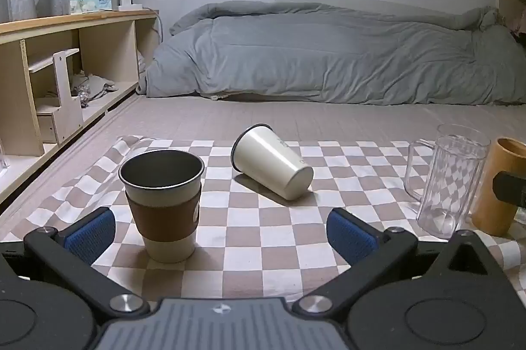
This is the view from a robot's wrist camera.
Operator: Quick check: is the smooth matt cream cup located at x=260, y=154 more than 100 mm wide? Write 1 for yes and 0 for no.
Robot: 0
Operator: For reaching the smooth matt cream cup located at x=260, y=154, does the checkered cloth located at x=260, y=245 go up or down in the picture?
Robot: up
